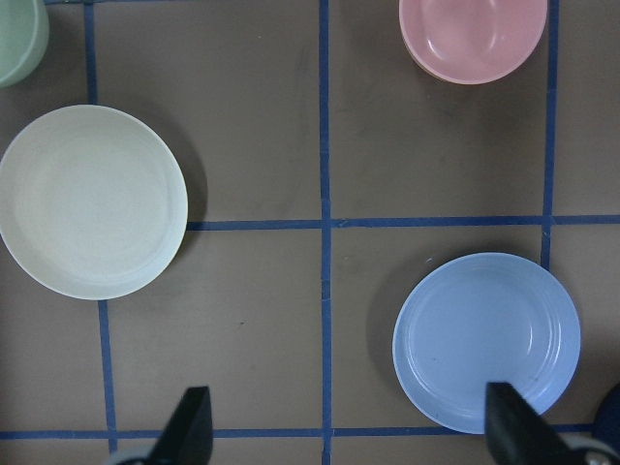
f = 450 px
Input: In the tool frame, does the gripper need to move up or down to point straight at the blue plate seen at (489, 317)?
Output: down
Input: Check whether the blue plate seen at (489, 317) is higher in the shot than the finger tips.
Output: yes
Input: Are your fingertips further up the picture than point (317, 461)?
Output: yes
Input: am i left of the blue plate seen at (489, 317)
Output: yes
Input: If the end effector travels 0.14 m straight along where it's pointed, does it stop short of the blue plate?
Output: yes
